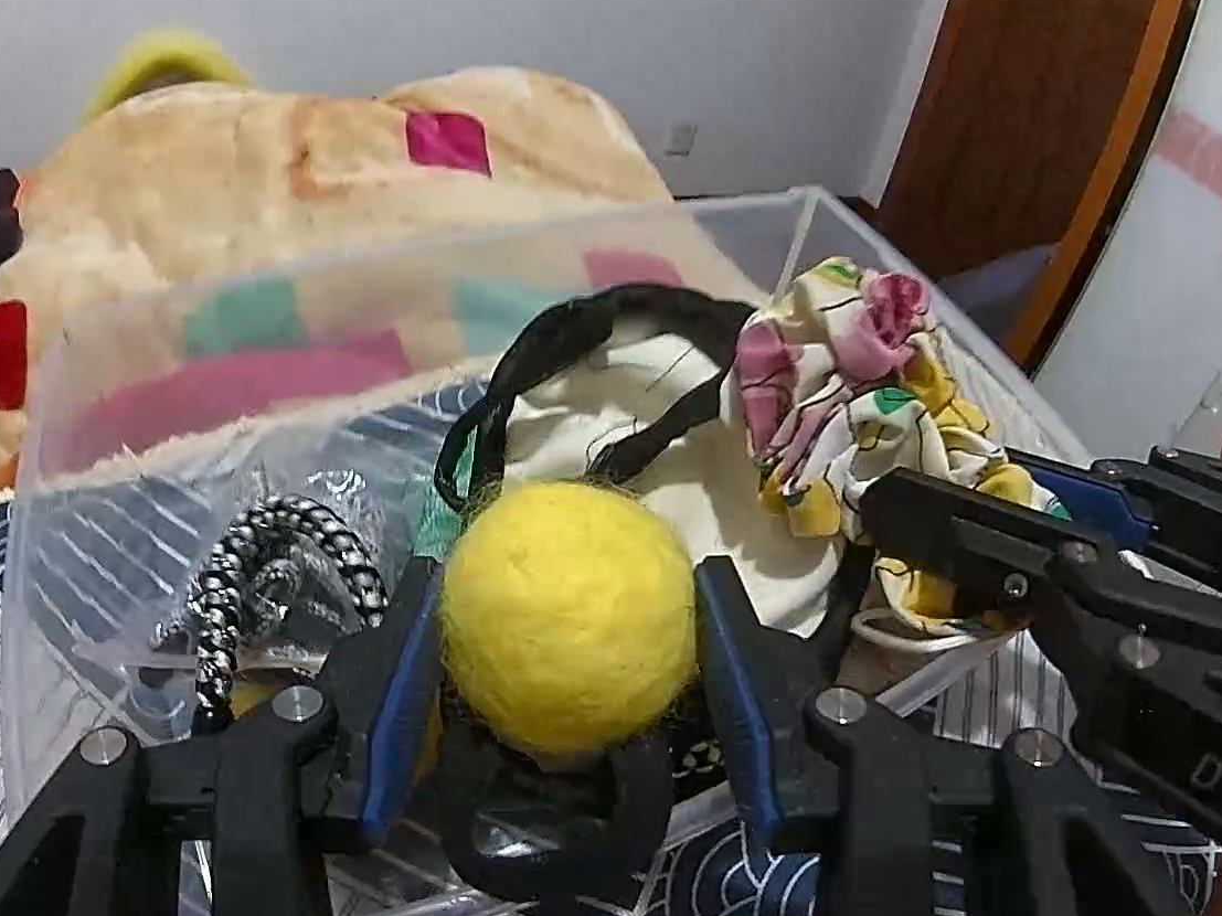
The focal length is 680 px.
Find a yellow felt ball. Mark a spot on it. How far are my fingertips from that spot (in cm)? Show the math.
Where the fingertips would meet: pixel (574, 583), depth ≈ 13.1 cm
Yellow felt ball: pixel (565, 596), depth ≈ 9.5 cm
Ahead = object depth - fingertip depth = 9.5 - 13.1 = -3.6 cm
Right of the fingertips ≈ -0.1 cm
Down from the fingertips ≈ -0.7 cm
Total distance = sqrt(ahead^2 + right^2 + down^2) = sqrt((-3.6)^2 + (-0.1)^2 + (-0.7)^2) = 3.7 cm
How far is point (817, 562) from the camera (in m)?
0.13
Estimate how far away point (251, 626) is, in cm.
11.6
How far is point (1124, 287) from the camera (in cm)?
94.6
